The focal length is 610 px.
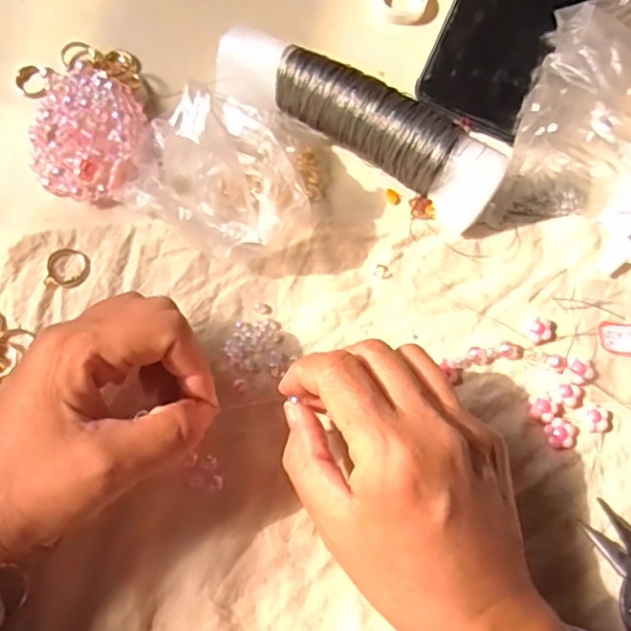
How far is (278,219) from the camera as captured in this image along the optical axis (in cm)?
31.4

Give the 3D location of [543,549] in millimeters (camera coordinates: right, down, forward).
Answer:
(112, 115, 298)

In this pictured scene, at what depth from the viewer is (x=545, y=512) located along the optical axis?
304mm

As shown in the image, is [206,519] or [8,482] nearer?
[8,482]

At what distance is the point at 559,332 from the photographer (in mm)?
339

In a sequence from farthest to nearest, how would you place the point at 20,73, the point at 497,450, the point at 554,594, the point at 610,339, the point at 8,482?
the point at 20,73 > the point at 610,339 > the point at 554,594 > the point at 497,450 > the point at 8,482

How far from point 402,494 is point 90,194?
0.814 feet

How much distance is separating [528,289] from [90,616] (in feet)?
0.92

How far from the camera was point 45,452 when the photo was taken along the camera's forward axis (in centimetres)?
23.0

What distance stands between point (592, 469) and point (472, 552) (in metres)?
0.12

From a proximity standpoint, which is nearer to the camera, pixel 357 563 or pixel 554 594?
pixel 357 563

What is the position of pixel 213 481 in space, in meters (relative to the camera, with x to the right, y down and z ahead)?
(-0.051, 0.083, 0.302)

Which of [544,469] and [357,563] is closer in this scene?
[357,563]

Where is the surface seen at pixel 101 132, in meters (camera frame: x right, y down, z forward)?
(-0.124, -0.106, 0.352)

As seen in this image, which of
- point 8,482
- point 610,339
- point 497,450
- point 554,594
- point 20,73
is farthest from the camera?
point 20,73

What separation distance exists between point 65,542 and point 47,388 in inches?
3.89

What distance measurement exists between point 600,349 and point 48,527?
0.29 meters

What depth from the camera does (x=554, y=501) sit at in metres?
0.31

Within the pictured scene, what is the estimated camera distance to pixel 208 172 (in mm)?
344

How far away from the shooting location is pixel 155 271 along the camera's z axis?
1.121 feet

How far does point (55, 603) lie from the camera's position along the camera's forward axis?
0.28 metres

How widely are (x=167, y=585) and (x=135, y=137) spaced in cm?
24.6

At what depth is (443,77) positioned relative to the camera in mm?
371
